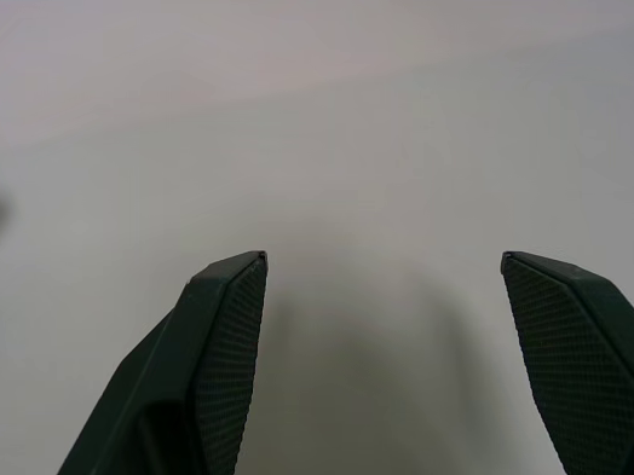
Q: From where this photo was taken, how far away is point (236,453)? Tell me briefly.
A: Point (236,453) is at a depth of 7.6 centimetres.
Q: Could you tell me how far apart point (236,453) and point (444,418) really are? Tell me briefly.
A: A string stretched from point (236,453) to point (444,418) would measure 5.4 centimetres.
Q: What's the spatial distance between point (255,323) and point (593,421)? Tell me briefly.
A: The straight-line distance between point (255,323) and point (593,421) is 5.7 centimetres.
